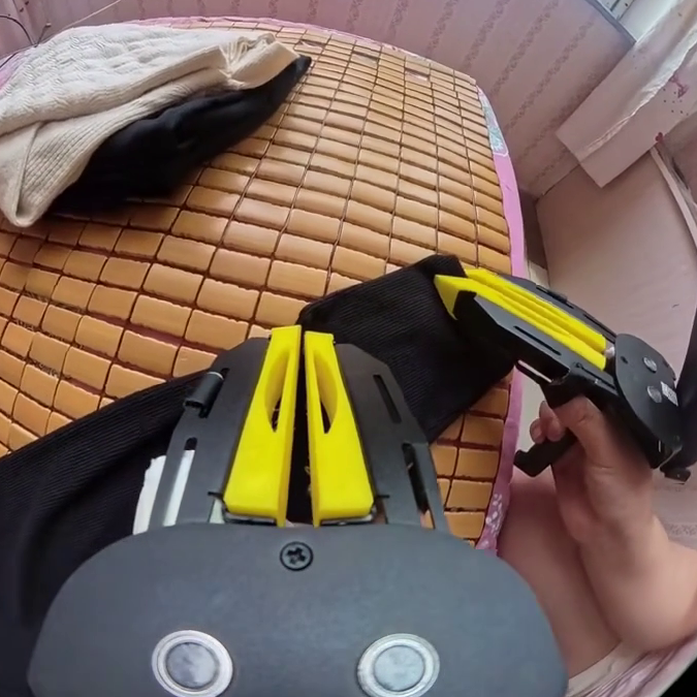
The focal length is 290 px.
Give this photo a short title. Handling clothes with two grippers
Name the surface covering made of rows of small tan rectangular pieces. A bamboo mat
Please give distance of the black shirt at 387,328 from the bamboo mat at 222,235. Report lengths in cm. Best guess: 14.1 centimeters.
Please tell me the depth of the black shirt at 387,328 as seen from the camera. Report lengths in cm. It's 20.1 centimeters away.
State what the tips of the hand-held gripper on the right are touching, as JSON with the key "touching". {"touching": "black fabric"}
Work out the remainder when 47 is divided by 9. 2
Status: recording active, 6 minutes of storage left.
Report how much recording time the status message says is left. There are 6 minutes of storage left.
